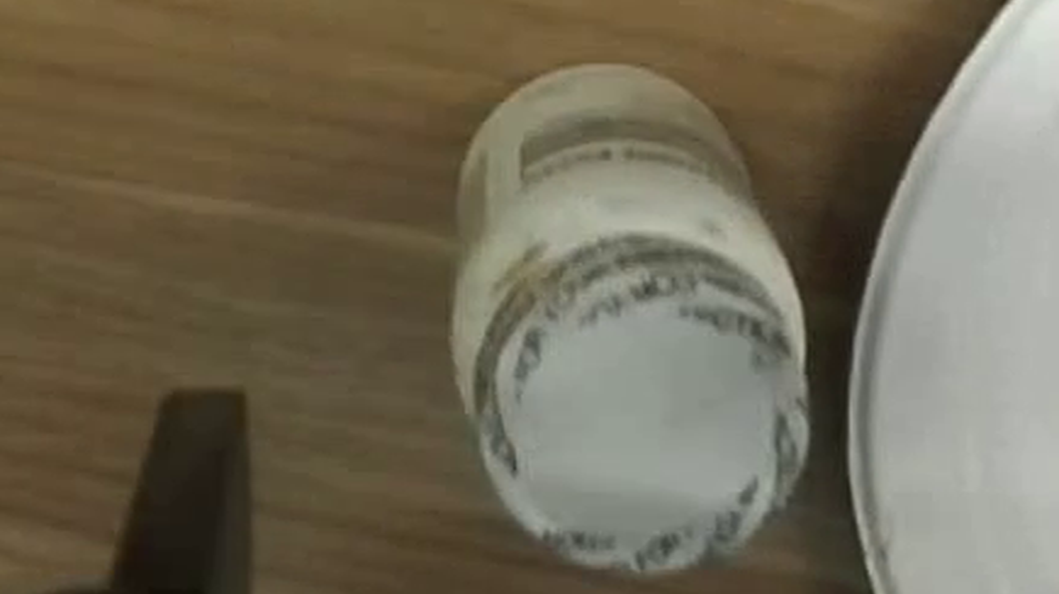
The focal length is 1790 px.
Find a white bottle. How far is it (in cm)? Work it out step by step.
Pixel: (631, 324)
Edges: (454, 320), (804, 320)
Size in the image = 804 − 454 = 350 px
Actual size ≈ 4.3 cm
Distance from the camera = focal length × actual size / size in the image = 1790 × 4.3 / 350 = 22.0 cm
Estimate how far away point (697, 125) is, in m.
0.267
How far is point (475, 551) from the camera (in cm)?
31.3
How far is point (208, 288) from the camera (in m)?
0.299
